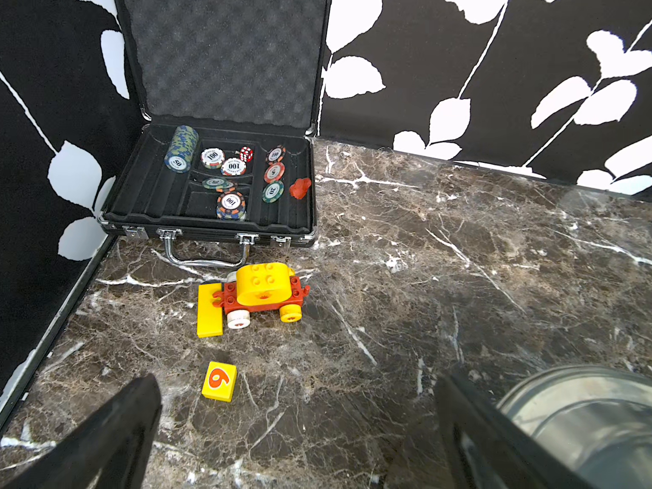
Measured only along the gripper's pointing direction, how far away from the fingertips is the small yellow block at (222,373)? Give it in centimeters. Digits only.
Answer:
13.7
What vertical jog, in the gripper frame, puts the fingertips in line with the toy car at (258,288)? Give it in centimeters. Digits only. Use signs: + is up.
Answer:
-11.0
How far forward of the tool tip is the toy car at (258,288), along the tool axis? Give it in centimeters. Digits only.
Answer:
18.8
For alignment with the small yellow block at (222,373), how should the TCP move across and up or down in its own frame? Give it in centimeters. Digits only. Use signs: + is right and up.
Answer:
-7.6, -17.2
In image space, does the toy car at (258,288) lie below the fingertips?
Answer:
no
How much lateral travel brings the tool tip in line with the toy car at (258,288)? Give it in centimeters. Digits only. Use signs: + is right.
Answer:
-4.0
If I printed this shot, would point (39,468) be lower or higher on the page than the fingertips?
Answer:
lower
